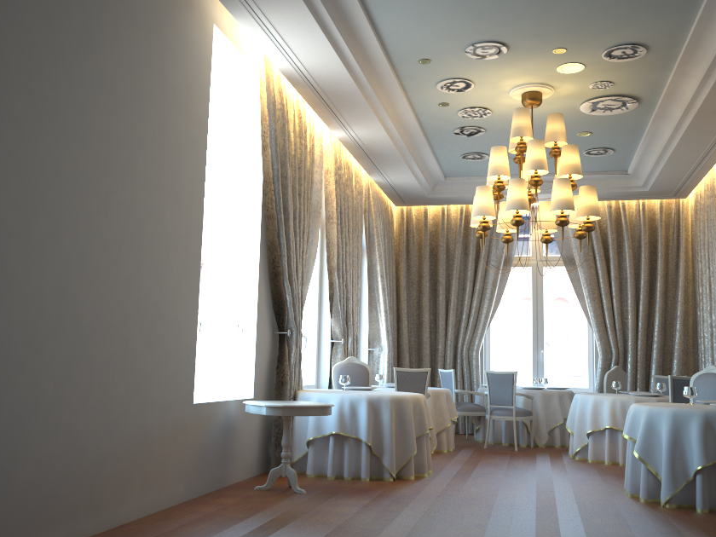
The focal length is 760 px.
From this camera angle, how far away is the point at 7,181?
3.97 meters

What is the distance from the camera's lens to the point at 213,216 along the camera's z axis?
7.84 m

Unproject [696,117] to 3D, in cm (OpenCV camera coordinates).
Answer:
(390, -174, 881)

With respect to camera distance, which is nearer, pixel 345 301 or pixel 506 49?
pixel 506 49

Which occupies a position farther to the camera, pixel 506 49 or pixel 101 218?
pixel 506 49

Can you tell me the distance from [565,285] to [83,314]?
1675 centimetres

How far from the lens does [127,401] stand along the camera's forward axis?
5159 mm

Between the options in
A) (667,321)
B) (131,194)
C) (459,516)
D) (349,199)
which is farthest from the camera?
(667,321)

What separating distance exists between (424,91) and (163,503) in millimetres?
5486

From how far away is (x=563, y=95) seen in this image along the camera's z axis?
8921mm

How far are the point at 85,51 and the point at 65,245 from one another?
48.8 inches

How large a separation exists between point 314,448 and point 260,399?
2.43 feet

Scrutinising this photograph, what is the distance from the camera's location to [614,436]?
9.53m

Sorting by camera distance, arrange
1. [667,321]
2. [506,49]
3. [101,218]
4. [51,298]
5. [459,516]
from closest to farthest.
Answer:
[51,298], [101,218], [459,516], [506,49], [667,321]

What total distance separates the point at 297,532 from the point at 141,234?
2.32 m

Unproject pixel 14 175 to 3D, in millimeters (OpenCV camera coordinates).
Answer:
(-1859, -504, 4024)

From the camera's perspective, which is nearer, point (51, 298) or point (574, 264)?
point (51, 298)

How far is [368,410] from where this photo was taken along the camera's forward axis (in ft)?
24.7

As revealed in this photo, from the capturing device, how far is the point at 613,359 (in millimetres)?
12683

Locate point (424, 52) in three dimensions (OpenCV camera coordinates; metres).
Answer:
(0.69, -2.22, 7.76)

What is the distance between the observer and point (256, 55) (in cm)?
762

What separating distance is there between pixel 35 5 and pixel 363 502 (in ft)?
14.4

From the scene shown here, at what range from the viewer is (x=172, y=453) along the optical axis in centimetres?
581
